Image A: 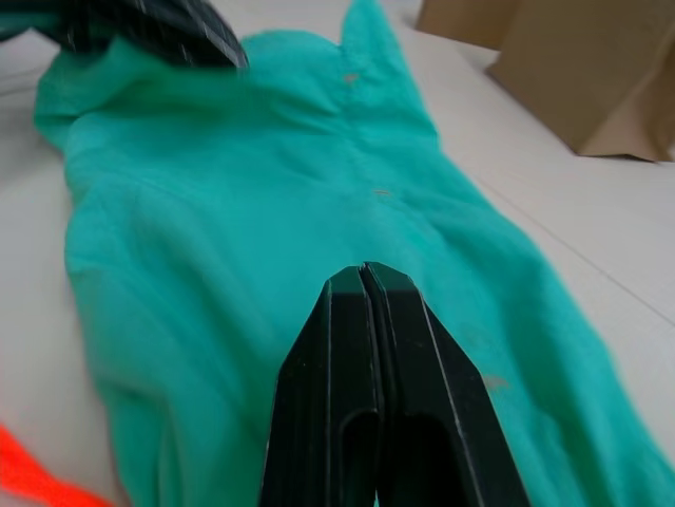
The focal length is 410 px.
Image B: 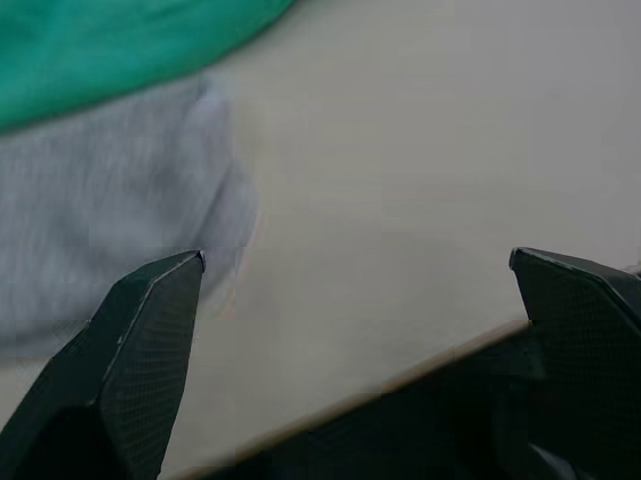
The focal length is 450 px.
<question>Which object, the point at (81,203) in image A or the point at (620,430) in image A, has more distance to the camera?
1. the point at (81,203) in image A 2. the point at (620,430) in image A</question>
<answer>1.</answer>
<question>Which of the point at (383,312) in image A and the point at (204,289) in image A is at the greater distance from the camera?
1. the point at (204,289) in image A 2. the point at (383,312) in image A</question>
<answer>1.</answer>
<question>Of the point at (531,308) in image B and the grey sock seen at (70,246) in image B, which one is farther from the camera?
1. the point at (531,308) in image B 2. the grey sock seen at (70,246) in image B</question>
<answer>2.</answer>
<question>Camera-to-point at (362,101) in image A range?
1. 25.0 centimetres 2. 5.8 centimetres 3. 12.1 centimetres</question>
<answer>1.</answer>
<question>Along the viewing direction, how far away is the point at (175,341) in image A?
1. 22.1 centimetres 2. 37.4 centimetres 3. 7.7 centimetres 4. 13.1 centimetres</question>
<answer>4.</answer>
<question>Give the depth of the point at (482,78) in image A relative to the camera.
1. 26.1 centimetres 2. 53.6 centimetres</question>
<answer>2.</answer>
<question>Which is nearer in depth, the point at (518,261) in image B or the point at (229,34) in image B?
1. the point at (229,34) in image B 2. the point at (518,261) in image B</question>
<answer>2.</answer>
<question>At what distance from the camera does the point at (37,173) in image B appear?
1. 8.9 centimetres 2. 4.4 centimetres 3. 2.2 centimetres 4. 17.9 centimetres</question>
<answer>4.</answer>
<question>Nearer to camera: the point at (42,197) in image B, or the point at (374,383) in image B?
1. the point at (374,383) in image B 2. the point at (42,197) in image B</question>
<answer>1.</answer>
